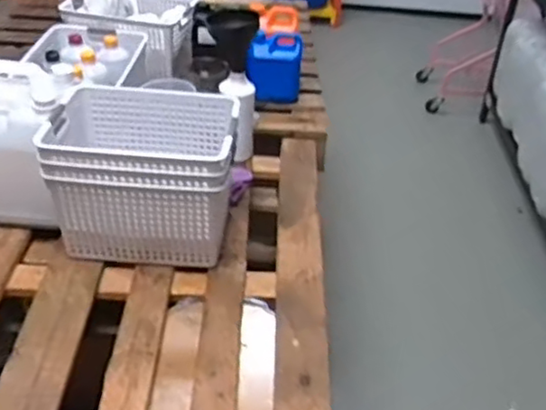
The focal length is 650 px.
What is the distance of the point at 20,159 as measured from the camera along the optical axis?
52.39 inches

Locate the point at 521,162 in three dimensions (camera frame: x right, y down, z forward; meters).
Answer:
(1.071, -0.185, 2.737)

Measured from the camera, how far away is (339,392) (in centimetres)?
211.6

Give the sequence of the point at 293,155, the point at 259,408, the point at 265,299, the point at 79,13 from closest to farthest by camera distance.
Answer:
the point at 259,408 → the point at 265,299 → the point at 293,155 → the point at 79,13

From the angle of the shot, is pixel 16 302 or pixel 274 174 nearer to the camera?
pixel 16 302

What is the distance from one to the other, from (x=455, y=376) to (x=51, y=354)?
4.596ft

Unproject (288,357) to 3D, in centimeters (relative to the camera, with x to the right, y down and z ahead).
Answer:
(2.8, 27.5, 116.6)

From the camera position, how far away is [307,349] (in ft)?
3.864

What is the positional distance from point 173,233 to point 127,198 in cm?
11.9

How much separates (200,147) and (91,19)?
2.383 feet

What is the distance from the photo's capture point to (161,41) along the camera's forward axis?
1867 mm

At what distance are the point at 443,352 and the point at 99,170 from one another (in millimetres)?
1426

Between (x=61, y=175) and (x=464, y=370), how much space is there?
1.483 meters

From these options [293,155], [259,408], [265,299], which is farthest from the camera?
[293,155]

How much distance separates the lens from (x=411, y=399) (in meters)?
2.112

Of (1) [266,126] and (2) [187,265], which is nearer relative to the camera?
(2) [187,265]

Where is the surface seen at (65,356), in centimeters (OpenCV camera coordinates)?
(-35.7, 26.0, 113.2)

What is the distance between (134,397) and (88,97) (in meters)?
0.660

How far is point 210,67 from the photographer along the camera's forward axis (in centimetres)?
178.5

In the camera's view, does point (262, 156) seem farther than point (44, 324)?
Yes

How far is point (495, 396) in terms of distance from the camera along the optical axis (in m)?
2.029

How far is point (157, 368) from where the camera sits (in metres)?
1.149

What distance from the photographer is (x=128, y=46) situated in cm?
172.6
